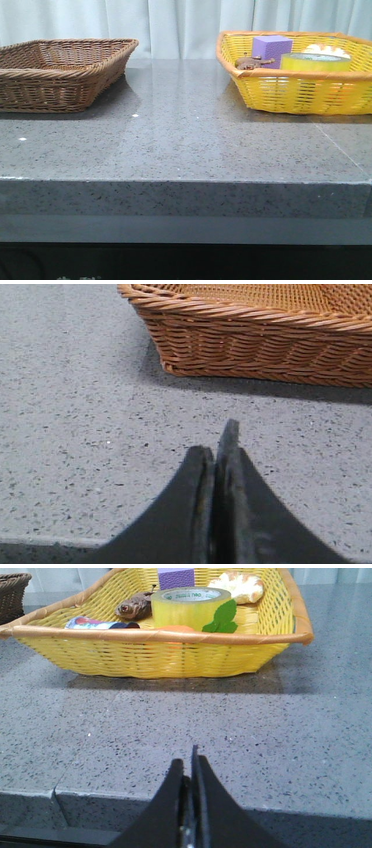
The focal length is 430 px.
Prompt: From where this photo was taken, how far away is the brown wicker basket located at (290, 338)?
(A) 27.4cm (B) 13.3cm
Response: A

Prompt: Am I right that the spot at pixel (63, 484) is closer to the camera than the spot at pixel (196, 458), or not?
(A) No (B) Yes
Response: A

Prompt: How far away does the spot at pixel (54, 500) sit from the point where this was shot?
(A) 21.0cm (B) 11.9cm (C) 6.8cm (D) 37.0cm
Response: A

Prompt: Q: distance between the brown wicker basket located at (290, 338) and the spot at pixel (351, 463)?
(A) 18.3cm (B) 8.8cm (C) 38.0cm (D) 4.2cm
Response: B

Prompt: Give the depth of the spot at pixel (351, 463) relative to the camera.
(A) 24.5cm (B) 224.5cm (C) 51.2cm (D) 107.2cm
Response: A

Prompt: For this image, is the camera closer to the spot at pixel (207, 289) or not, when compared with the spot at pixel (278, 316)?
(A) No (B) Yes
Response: A

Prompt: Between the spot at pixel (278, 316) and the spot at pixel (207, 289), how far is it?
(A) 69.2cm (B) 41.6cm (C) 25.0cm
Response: C

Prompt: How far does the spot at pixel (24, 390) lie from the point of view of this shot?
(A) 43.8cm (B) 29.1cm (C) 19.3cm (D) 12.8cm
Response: B

